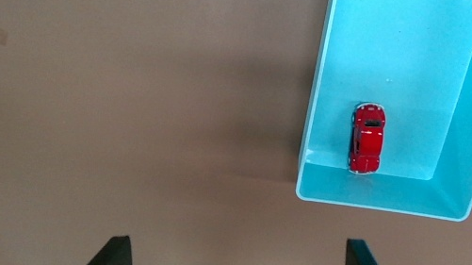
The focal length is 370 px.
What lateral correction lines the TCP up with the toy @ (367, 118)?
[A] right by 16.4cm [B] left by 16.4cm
[A] right by 16.4cm
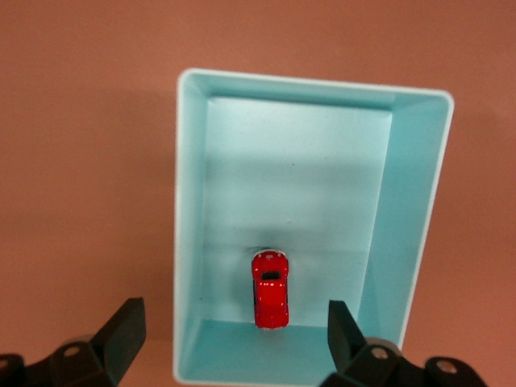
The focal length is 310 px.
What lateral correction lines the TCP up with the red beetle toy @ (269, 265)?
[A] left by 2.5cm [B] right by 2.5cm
[B] right by 2.5cm
